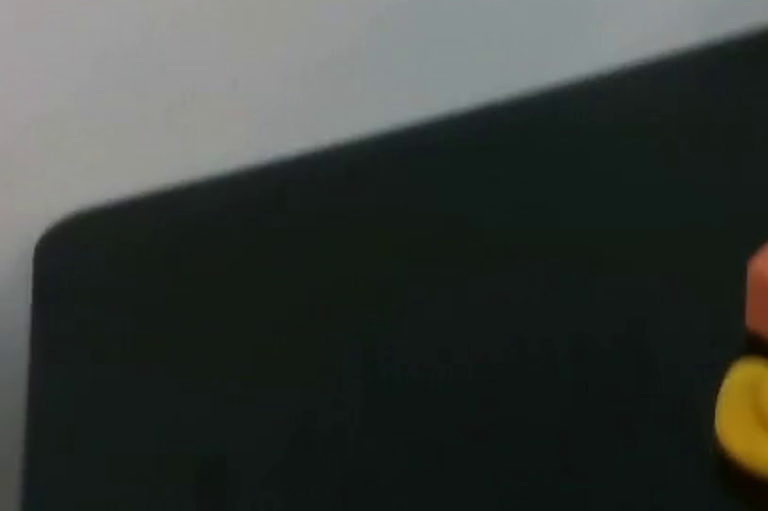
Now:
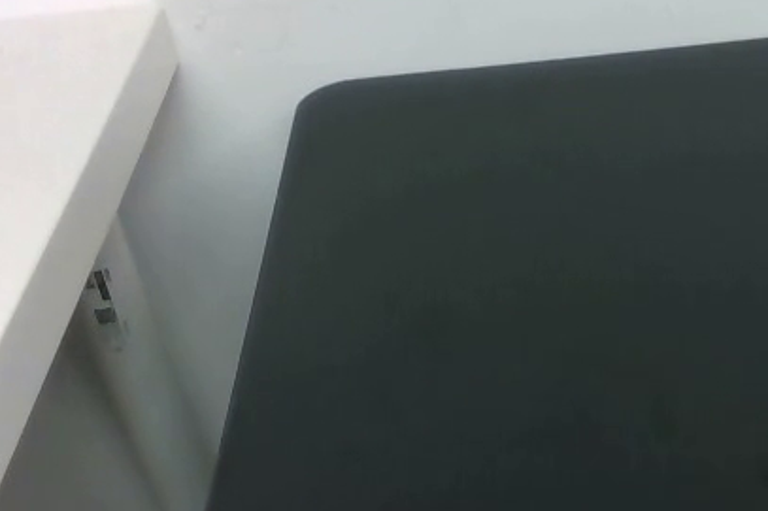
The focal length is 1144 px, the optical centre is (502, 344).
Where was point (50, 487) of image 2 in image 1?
out of view
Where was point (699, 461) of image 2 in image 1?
out of view
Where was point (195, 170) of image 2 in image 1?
out of view
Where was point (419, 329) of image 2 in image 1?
[198, 480]
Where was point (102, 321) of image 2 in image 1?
out of view
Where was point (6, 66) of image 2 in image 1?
out of view
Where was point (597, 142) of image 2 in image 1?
[341, 244]
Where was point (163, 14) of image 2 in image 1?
out of view
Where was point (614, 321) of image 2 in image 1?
[383, 436]
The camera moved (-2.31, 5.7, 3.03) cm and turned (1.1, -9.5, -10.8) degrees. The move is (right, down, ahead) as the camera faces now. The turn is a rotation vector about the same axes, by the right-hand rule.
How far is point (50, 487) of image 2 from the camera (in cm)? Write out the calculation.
In image 1: out of view, so can't triangulate
Depth: about 82.4 cm
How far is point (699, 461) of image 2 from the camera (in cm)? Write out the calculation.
In image 1: out of view, so can't triangulate
Depth: about 40.7 cm
